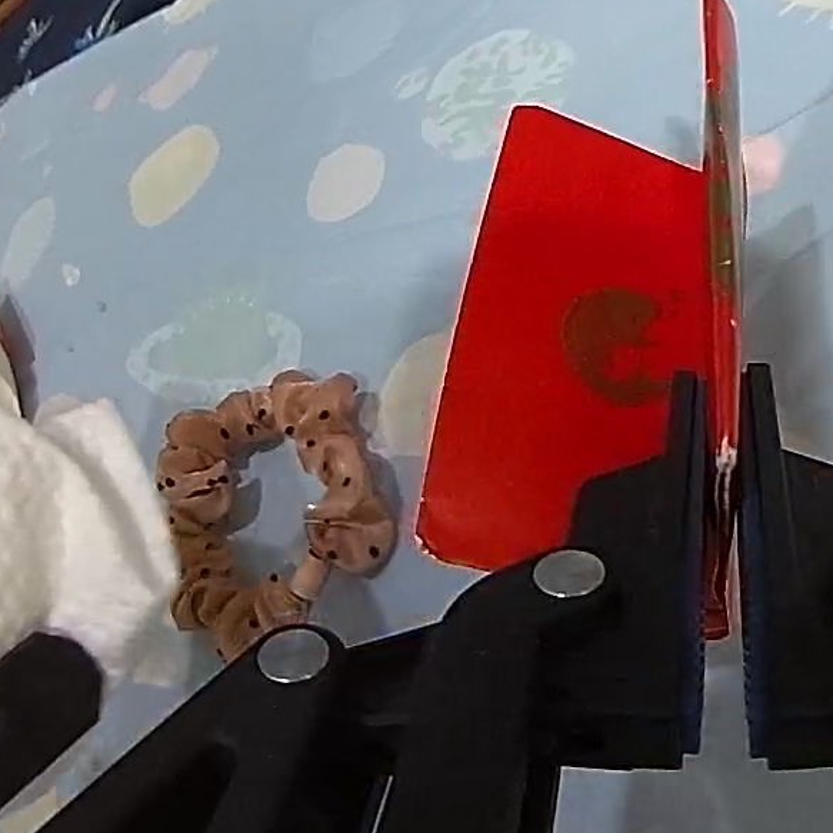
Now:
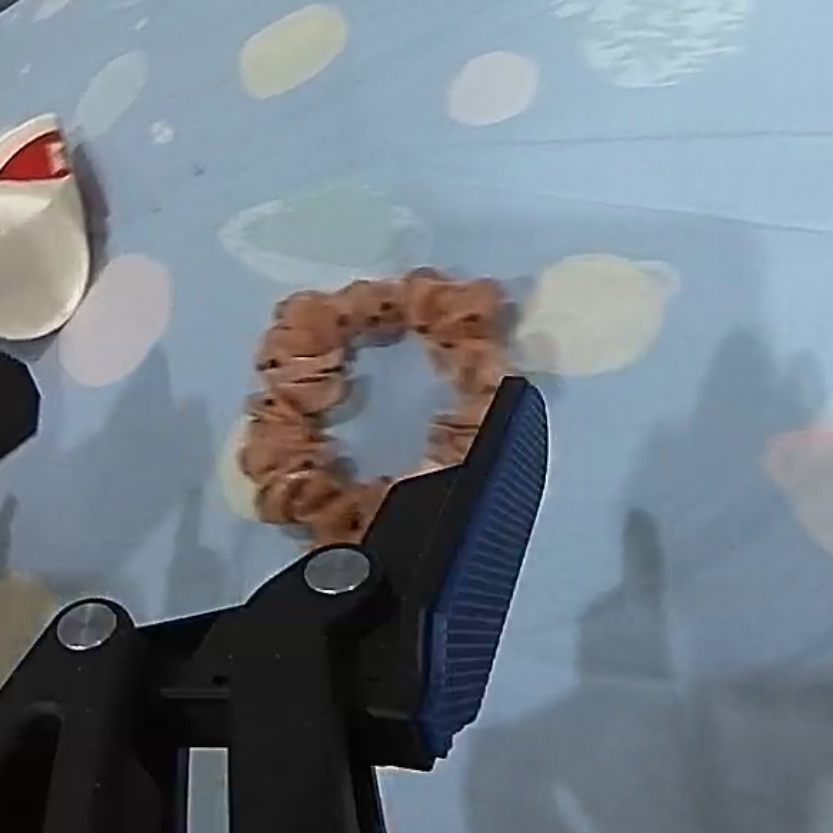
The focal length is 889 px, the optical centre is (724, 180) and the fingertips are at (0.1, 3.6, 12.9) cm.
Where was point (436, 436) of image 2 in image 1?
[310, 532]
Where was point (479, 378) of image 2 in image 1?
[337, 472]
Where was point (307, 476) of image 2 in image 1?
[205, 584]
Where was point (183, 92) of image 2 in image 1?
[85, 232]
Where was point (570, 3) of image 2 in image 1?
[409, 84]
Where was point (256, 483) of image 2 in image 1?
[171, 594]
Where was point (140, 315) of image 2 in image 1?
[67, 452]
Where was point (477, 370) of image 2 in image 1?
[335, 464]
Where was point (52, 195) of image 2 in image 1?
out of view
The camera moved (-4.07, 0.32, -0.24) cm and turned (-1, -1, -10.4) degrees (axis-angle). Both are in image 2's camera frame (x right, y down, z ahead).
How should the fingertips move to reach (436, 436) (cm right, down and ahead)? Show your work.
In image 1: (310, 532)
Lens distortion: too large to triangulate
Estimated depth: about 18.2 cm
Right of the camera: about -6.3 cm
Down from the camera: about 5.6 cm
From the fingertips = (right, down, depth) - fingertips = (-6.3, 5.6, 18.2) - (0.1, 3.6, 12.9) = (-6.4, 2.0, 5.3) cm
Between the fingers? no
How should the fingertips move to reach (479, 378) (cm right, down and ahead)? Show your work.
In image 1: (337, 472)
Lens distortion: too large to triangulate
Estimated depth: about 18.2 cm
Right of the camera: about -5.2 cm
Down from the camera: about 4.3 cm
From the fingertips = (right, down, depth) - fingertips = (-5.2, 4.3, 18.2) - (0.1, 3.6, 12.9) = (-5.3, 0.7, 5.3) cm
Between the fingers? no
